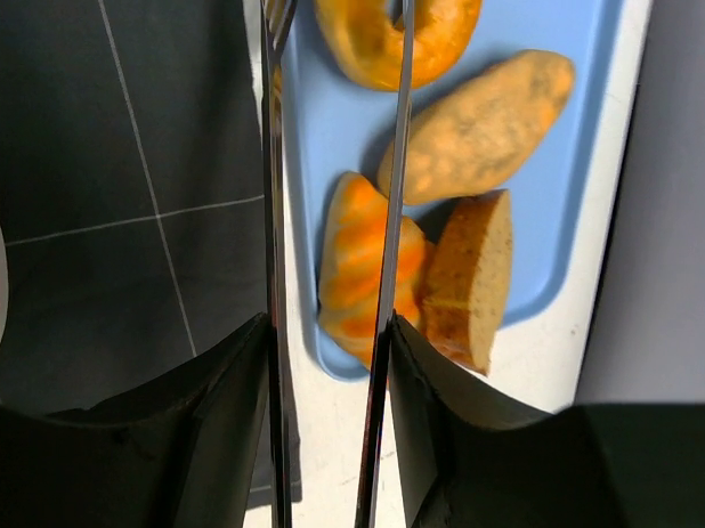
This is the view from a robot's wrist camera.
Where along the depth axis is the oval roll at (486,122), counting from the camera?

Close to 23 cm.

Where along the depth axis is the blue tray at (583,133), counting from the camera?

Close to 32 cm.

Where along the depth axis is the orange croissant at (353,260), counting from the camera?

Close to 23 cm.

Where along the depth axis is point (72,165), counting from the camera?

Close to 19 cm.

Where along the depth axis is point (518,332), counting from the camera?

Close to 38 cm.

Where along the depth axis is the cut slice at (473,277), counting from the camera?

Close to 22 cm.

